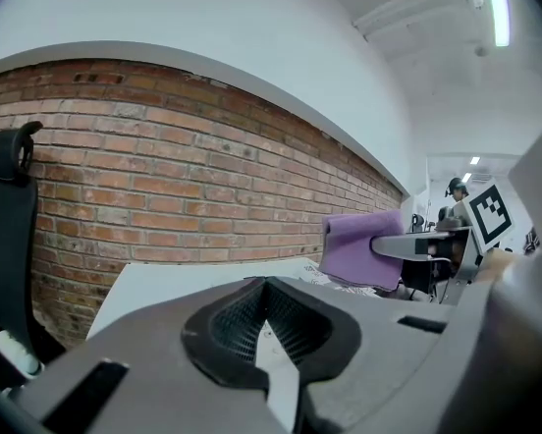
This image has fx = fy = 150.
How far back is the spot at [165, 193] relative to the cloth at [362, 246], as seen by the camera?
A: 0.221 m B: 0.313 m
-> A
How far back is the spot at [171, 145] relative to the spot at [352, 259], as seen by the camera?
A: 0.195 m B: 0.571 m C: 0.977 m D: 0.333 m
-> A
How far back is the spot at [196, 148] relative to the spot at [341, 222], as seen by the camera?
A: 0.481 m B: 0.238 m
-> B
